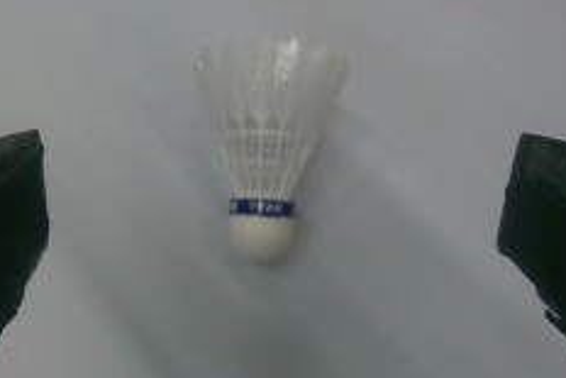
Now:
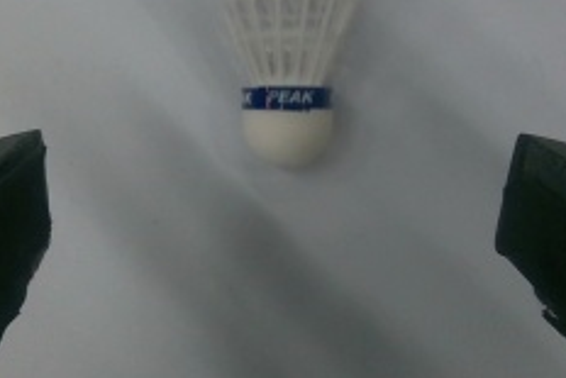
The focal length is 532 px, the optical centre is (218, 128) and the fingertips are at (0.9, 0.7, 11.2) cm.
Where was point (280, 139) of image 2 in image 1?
[256, 237]
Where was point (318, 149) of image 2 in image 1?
[284, 249]
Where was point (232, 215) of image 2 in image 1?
[214, 298]
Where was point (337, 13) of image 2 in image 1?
[301, 150]
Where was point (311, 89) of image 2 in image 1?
[281, 202]
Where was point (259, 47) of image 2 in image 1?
[245, 170]
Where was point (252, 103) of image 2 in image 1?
[237, 210]
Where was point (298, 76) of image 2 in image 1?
[272, 192]
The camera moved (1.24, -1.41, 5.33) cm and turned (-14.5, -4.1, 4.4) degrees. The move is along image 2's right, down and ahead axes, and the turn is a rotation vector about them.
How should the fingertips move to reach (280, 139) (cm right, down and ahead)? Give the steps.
Same point in image 1: (256, 237)
Lens distortion: small
Corrected for the turn = (256, 237) rotated by (14.5, 4.1, -4.4) degrees = (297, 97)
Shift in y = 97 - 139 = -42 px
Pixels from centre = 97 - 128 = -31 px
Depth = (focal length * move down - pixels from centre * move ahead) / shift = (532 * (-1.41) - (-31) * 5.33) / (-42) = (-750.12 - (-165.23)) / (-42) = -584.89 / (-42) = 13.9 cm
Right of the camera = (x - centre x) * depth / focal length = (280 - 218) * 13.9 / 532 = 1.6 cm
Down from the camera = (y - centre y) * depth / focal length = (139 - 128) * 13.9 / 532 = 0.3 cm
From the fingertips = (right, down, depth) - fingertips = (1.6, 0.3, 13.9) - (0.9, 0.7, 11.2) = (0.7, -0.4, 2.7) cm
Would closing now pinch that exact spot? no
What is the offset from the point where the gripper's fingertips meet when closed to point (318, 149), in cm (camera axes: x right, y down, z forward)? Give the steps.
Same point in image 1: (284, 249)
Lens distortion: small
Corrected for the turn = (284, 249) rotated by (14.5, 4.1, -4.4) degrees = (325, 106)
Shift in y = 106 - 149 = -43 px
Pixels from centre = 106 - 128 = -22 px
Depth = (focal length * move down - pixels from centre * move ahead) / shift = (532 * (-1.41) - (-22) * 5.33) / (-43) = (-750.12 - (-117.26)) / (-43) = -632.86 / (-43) = 14.7 cm
Right of the camera = (x - centre x) * depth / focal length = (318 - 218) * 14.7 / 532 = 2.8 cm
Down from the camera = (y - centre y) * depth / focal length = (149 - 128) * 14.7 / 532 = 0.6 cm
From the fingertips = (right, down, depth) - fingertips = (2.8, 0.6, 14.7) - (0.9, 0.7, 11.2) = (1.9, -0.1, 3.5) cm
Would closing now pinch that exact spot? no
